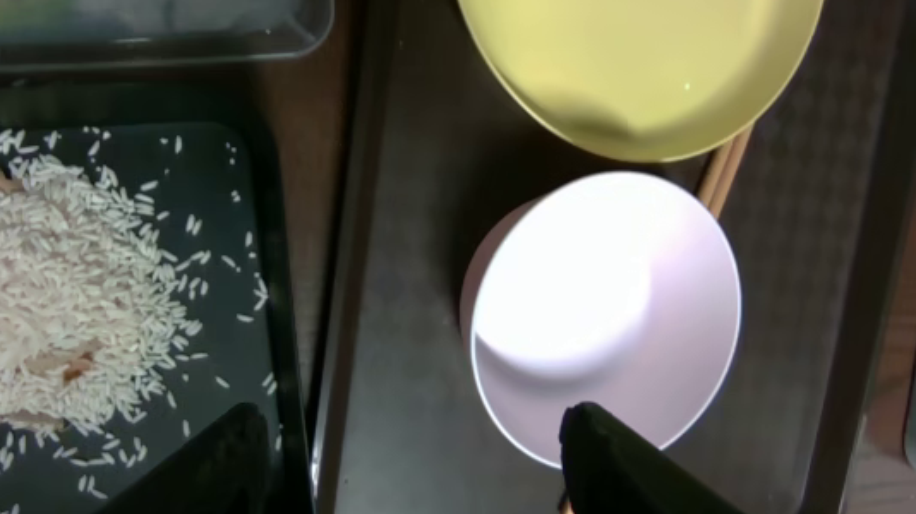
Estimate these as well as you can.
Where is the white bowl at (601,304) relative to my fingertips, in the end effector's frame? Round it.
9 centimetres to the right, then 8 centimetres down, then 16 centimetres forward

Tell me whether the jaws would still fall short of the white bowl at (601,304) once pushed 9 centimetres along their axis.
yes

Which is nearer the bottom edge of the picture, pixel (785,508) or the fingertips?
pixel (785,508)

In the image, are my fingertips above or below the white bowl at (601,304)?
below

